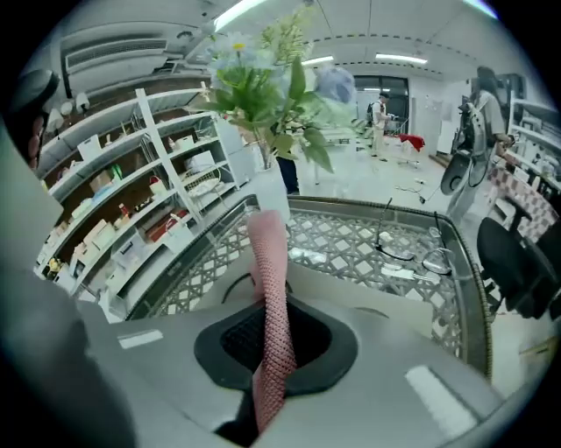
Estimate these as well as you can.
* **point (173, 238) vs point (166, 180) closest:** Point (173, 238).
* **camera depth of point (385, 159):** 2.45 m.
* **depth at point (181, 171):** 1.82 m.
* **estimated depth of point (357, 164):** 2.37 m.
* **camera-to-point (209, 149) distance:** 2.05 m.
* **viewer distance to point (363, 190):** 1.57 m.
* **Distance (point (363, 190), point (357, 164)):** 1.23 m.
